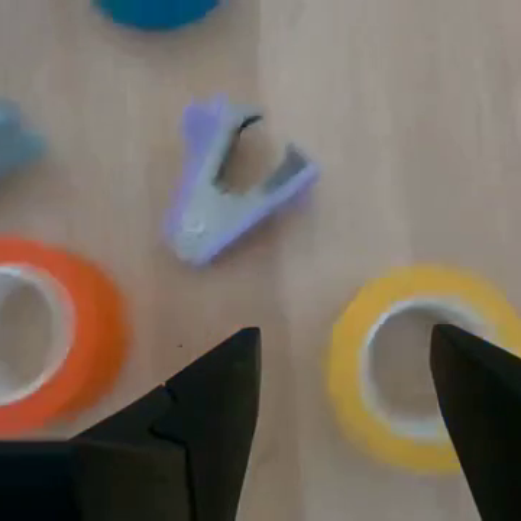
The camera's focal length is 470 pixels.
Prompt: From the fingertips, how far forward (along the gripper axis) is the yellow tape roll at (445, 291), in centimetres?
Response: 3.7 cm.

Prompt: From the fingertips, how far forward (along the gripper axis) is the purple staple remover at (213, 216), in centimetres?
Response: 5.8 cm.

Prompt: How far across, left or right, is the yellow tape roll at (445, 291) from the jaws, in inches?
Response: 1.3 in right.

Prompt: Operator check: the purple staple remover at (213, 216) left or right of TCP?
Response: Left.

